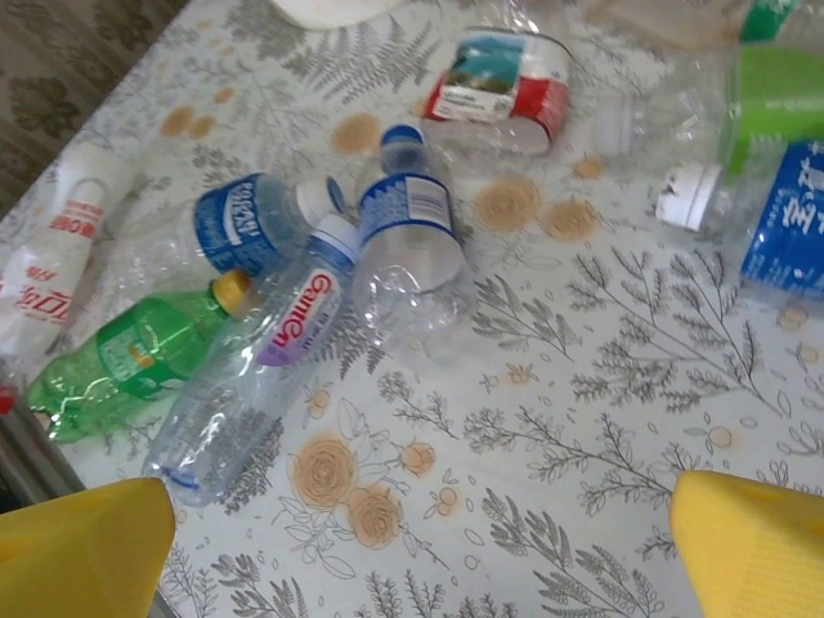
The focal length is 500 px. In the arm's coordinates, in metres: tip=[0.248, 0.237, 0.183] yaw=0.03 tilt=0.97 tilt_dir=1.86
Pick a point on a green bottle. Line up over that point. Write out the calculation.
Green bottle: pixel (122, 355)
Spot straight below the gripper: (546, 541)
Offset right in the picture ≈ -0.229 m
Offset up in the picture ≈ 0.107 m
Picture right, in the arm's axes = (cos(yaw), sin(yaw)) = (cos(0.03), sin(0.03)) = (1.000, 0.030)
Picture up, in the arm's axes = (-sin(yaw), cos(yaw)) = (-0.030, 1.000)
Move = offset right * picture right + offset up * picture up = -0.229 * (1.000, 0.030) + 0.107 * (-0.030, 1.000) = (-0.232, 0.100) m
Target = tip + move = (0.248, 0.237) + (-0.232, 0.100) = (0.016, 0.337) m
Distance to move = sqrt((-0.232)^2 + 0.100^2) = 0.253 m
Lined up to begin with (within 0.02 m)? 0.253 >= 0.02, so no
